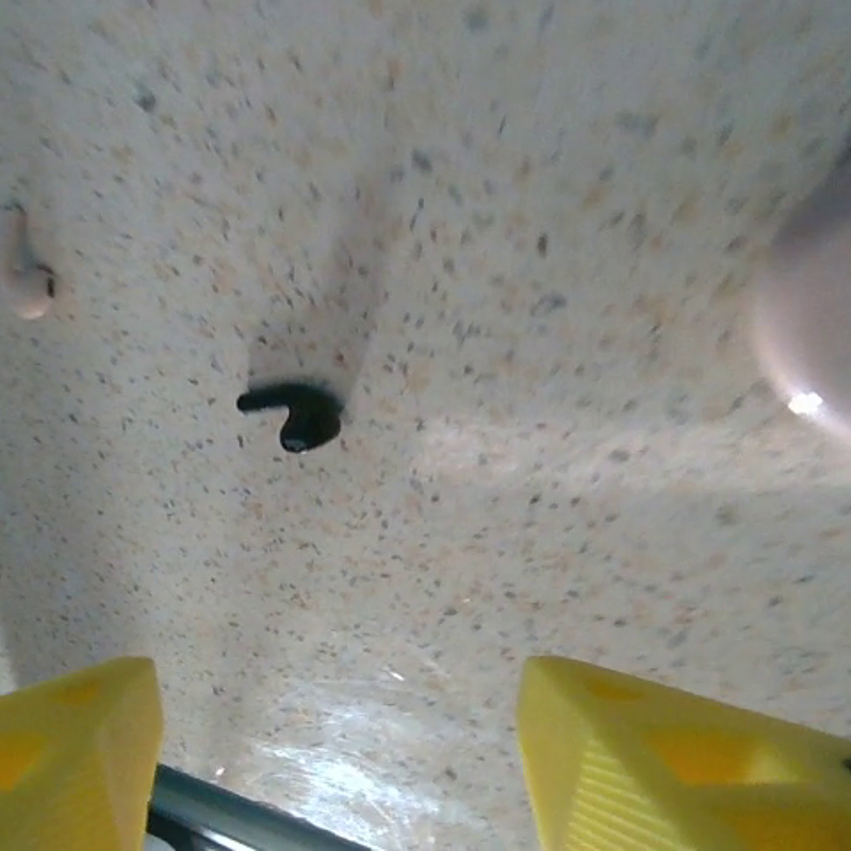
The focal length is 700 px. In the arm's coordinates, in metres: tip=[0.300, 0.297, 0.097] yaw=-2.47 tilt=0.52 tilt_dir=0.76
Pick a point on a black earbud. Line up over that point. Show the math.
Black earbud: pixel (311, 426)
Where the gripper would land: (520, 427)
Offset right in the picture ≈ -0.049 m
Offset up in the picture ≈ -0.007 m
Picture right, in the arm's axes = (cos(yaw), sin(yaw)) = (cos(-2.47), sin(-2.47)) = (-0.783, -0.622)
Picture up, in the arm's axes = (-sin(yaw), cos(yaw)) = (0.622, -0.783)
Move = offset right * picture right + offset up * picture up = -0.049 * (-0.783, -0.622) + (-0.007) * (0.622, -0.783) = (0.034, 0.036) m
Goal = tip + move = (0.300, 0.297) + (0.034, 0.036) = (0.334, 0.333) m
Distance to move = sqrt(0.034^2 + 0.036^2) = 0.050 m
Lined up already (within 0.02 m)? 0.050 >= 0.02, so no
